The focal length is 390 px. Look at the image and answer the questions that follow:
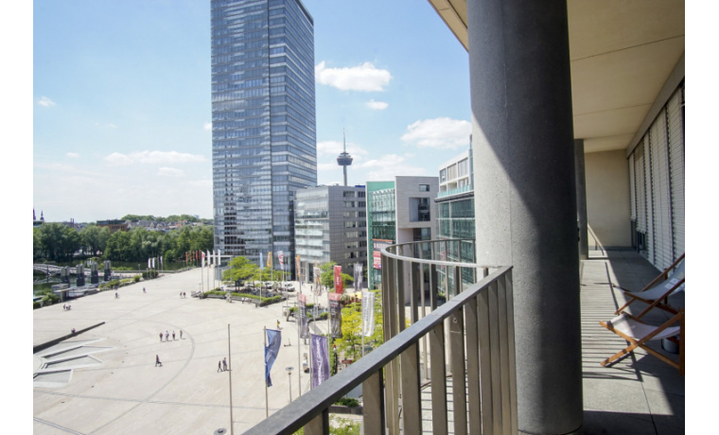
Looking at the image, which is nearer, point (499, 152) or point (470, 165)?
point (499, 152)

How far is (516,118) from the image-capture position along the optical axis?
2510 mm

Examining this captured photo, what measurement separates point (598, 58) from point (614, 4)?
7.29 ft

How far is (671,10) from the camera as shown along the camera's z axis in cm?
561

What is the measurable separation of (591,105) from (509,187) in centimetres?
1000

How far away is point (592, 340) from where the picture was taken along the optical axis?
4.88 meters

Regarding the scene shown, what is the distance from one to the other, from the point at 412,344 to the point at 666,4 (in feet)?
22.5

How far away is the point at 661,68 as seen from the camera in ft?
26.5

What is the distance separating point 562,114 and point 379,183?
4929cm

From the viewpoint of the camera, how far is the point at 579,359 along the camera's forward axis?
2619 millimetres

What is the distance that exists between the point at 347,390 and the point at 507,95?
2354 millimetres

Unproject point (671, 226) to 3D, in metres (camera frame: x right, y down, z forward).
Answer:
(8.04, 0.23, 10.10)

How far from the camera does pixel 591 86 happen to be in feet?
29.3

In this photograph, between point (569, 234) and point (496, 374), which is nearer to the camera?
point (496, 374)

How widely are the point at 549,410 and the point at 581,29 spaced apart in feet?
19.9

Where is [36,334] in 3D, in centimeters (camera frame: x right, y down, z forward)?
(-3219, 1164, 3903)

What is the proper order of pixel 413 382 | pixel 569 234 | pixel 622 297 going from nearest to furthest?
pixel 413 382 → pixel 569 234 → pixel 622 297

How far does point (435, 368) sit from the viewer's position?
3.80ft

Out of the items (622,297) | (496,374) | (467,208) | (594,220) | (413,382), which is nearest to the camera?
(413,382)

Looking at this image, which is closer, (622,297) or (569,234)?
(569,234)

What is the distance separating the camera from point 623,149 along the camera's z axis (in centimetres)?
1883

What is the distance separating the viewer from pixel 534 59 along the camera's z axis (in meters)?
2.51

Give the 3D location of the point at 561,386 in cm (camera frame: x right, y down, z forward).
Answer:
(130, 108, 251)
